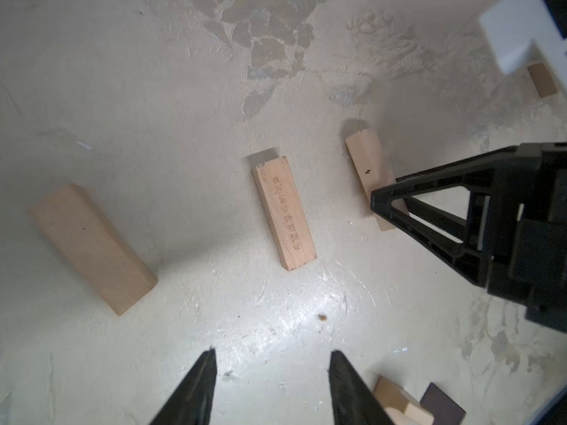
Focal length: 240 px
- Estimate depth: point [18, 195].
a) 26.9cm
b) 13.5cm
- b) 13.5cm
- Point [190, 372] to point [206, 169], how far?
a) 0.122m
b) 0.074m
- a) 0.122m
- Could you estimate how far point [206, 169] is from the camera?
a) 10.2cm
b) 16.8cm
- b) 16.8cm
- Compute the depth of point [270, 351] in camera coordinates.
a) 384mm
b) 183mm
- b) 183mm
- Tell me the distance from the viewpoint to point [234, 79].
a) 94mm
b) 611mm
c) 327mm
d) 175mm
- d) 175mm
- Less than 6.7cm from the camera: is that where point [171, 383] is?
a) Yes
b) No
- b) No
